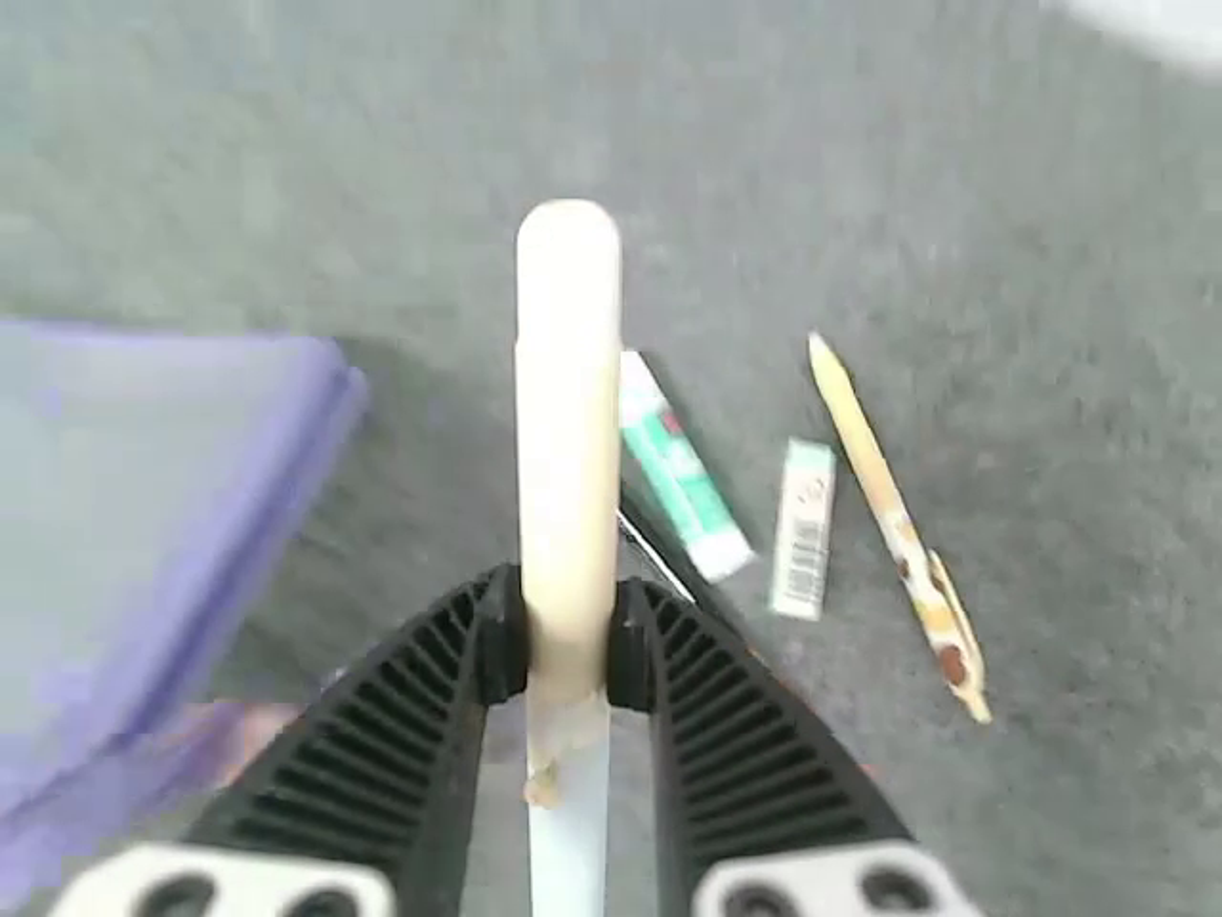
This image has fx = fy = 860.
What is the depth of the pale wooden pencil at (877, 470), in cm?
30.2
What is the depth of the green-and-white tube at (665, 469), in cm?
29.7
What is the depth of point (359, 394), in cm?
31.1
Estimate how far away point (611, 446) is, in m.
0.12
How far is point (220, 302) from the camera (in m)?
0.31
